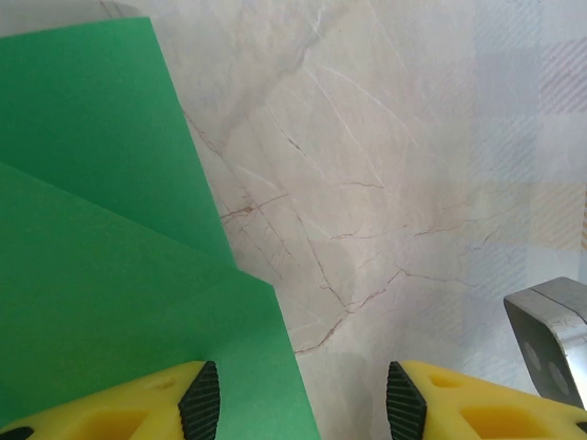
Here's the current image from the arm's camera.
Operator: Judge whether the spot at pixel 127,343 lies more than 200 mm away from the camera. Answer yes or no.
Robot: No.
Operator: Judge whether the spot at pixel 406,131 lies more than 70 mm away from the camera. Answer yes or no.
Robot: Yes.
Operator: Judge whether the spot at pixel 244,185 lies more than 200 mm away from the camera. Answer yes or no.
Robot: No.
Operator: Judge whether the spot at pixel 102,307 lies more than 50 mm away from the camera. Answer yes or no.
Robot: Yes.
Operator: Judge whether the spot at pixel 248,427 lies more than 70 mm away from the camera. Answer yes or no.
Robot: Yes.
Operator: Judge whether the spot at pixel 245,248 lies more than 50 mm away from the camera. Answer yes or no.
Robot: Yes.
